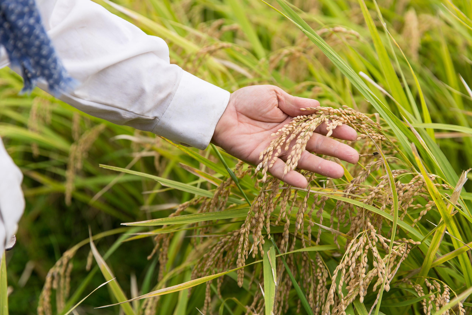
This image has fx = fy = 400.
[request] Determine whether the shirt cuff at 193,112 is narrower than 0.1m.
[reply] Yes.
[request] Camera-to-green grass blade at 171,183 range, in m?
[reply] 0.536
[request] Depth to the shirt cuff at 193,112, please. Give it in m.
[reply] 0.502
